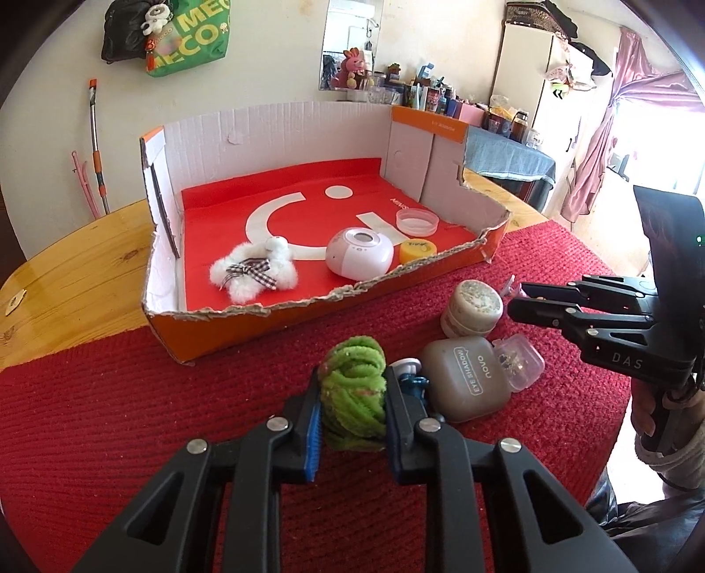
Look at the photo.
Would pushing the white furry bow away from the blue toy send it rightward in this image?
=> no
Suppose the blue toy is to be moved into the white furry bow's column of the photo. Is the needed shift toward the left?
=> yes
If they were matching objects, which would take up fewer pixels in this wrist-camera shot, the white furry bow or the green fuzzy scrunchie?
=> the white furry bow
